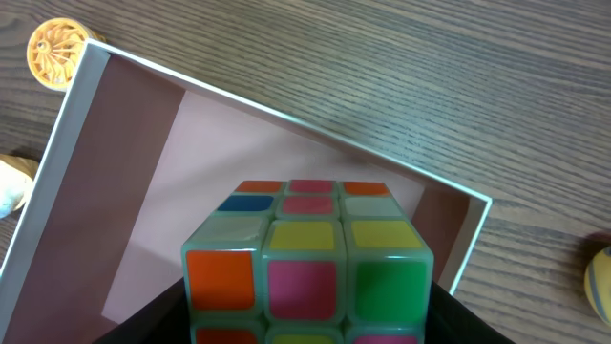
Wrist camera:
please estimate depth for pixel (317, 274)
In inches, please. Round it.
3
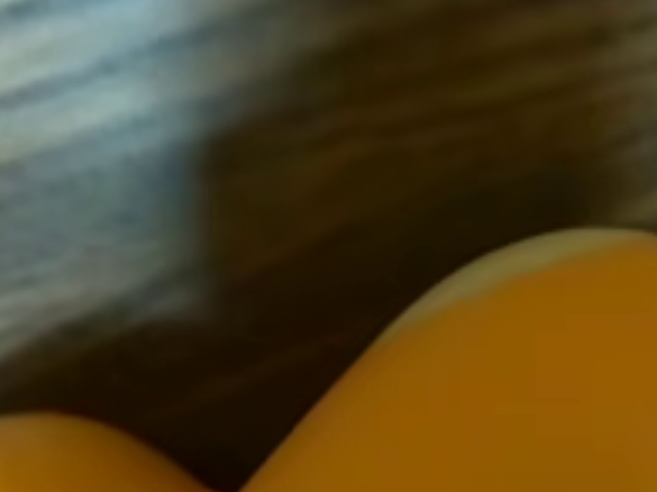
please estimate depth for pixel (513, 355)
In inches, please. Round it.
4
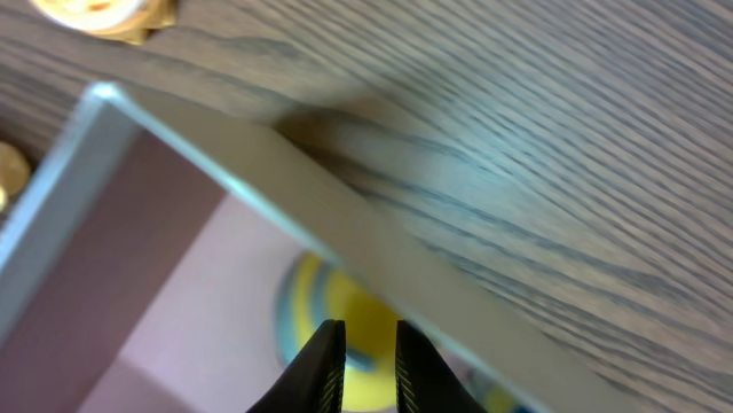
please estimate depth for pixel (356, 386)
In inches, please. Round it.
6
